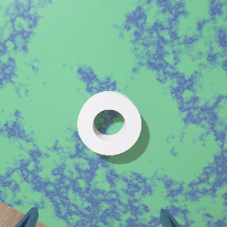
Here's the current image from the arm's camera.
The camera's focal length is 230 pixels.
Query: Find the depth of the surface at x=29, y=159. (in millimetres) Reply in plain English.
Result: In camera coordinates, the surface at x=29, y=159 has a depth of 243 millimeters.
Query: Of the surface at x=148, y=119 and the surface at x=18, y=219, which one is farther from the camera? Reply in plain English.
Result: Depth comparison of the surface at x=18, y=219 and the surface at x=148, y=119: the farther is the surface at x=18, y=219.
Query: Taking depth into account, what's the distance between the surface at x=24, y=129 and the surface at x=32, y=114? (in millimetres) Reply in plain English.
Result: The direct distance between the surface at x=24, y=129 and the surface at x=32, y=114 works out to 19 millimeters.
